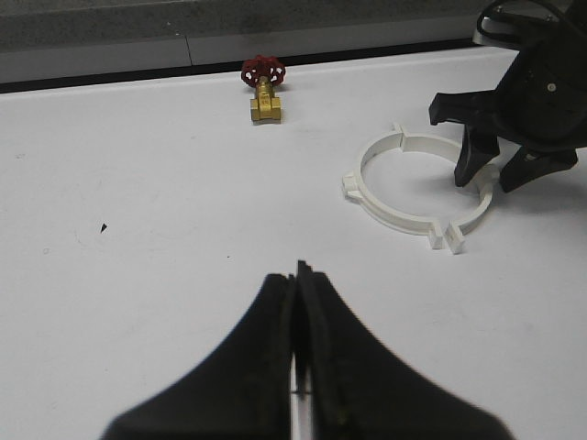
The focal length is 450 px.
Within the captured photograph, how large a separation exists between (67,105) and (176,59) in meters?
0.14

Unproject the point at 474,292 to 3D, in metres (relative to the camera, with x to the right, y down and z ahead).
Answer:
(0.146, 0.076, 0.367)

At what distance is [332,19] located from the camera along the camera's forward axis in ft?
1.77

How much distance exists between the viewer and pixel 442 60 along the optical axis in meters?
0.57

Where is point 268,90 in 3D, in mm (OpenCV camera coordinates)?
(-29, -123, 507)

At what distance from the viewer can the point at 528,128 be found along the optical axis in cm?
34.4

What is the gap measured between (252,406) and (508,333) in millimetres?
336

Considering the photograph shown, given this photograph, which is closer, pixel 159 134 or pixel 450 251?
pixel 450 251

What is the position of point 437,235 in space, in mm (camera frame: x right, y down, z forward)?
(123, 30, 385)

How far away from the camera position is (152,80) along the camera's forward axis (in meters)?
0.56

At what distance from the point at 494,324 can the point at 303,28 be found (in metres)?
0.39

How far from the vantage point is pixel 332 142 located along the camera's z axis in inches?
19.16

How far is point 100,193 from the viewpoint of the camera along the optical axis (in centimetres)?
44.8

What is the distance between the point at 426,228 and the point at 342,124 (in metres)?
0.17

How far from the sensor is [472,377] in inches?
12.79

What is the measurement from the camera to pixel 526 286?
0.37 m

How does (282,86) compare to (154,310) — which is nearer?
(154,310)

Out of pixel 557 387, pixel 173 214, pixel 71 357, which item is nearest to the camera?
pixel 557 387

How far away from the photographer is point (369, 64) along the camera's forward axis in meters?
0.57

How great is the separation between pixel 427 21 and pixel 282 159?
0.27 m

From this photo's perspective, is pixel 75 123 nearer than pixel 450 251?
No

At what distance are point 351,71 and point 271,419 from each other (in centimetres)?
54.4

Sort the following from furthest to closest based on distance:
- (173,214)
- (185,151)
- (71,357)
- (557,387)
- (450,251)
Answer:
(185,151)
(173,214)
(450,251)
(71,357)
(557,387)
